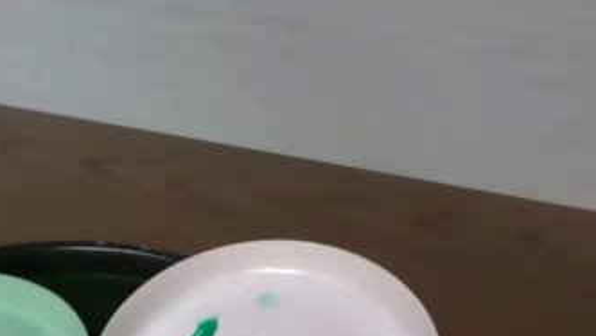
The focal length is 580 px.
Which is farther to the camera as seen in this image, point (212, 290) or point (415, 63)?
point (415, 63)

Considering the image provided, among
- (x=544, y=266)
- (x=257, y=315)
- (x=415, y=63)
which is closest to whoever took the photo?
(x=257, y=315)

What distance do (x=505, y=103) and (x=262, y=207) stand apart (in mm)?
250

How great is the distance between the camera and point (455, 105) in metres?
0.585

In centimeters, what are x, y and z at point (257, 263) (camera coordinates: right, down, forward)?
(-2.6, 6.1, 36.9)

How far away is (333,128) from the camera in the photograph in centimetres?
62.0

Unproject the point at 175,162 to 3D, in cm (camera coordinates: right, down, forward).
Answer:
(-12.8, -0.5, 59.6)

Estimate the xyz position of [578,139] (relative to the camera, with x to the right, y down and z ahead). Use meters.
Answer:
(0.261, -0.025, 0.572)

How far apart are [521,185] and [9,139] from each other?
21.05 inches

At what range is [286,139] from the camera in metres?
0.635

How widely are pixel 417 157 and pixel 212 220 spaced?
0.231 metres

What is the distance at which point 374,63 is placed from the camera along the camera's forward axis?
0.587 m

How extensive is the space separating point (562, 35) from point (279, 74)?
0.858 ft

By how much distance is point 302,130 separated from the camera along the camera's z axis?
62.8cm

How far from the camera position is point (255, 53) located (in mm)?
609

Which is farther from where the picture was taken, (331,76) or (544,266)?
(331,76)

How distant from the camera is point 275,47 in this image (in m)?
0.602

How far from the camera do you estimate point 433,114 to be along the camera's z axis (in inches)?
23.32

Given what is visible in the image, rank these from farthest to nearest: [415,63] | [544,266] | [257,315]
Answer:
[415,63]
[544,266]
[257,315]

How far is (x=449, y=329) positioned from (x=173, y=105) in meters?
0.392

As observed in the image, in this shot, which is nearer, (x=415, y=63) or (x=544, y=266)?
(x=544, y=266)

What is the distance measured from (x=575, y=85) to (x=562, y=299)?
0.680ft

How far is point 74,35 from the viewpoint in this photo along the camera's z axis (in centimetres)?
64.3
